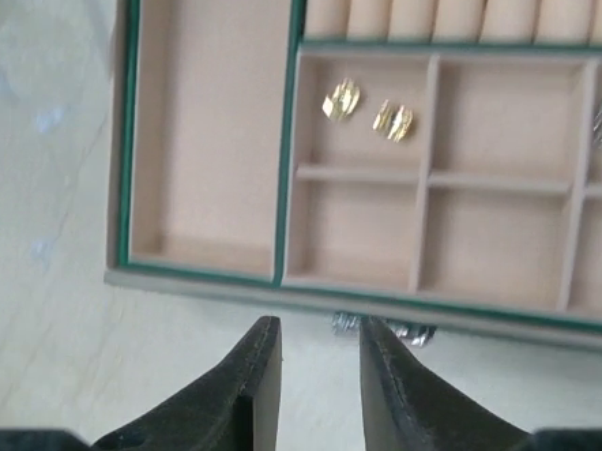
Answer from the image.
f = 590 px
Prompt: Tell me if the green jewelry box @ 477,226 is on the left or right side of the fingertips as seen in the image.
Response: right

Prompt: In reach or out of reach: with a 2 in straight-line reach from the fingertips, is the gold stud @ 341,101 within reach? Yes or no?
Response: no

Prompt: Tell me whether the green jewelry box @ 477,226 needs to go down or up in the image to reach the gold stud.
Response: up

